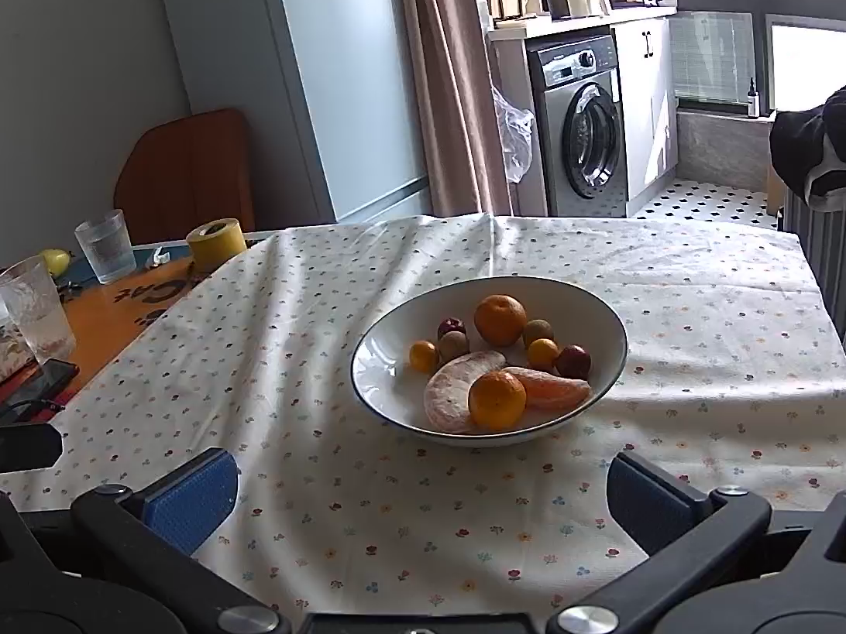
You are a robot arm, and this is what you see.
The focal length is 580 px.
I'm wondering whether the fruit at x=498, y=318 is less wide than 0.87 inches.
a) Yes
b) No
b
